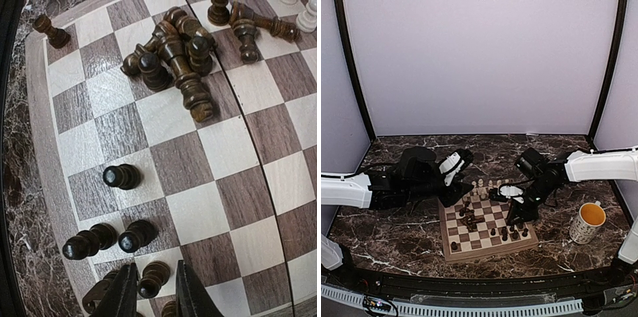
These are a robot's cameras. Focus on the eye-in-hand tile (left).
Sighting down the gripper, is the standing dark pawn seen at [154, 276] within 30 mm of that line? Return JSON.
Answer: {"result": true}
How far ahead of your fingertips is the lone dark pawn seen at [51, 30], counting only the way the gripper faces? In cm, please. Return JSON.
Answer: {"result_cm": 11}
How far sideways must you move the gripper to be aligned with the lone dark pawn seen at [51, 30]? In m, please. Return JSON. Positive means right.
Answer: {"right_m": -0.08}
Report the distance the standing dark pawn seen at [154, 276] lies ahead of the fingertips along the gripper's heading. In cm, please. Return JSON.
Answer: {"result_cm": 1}
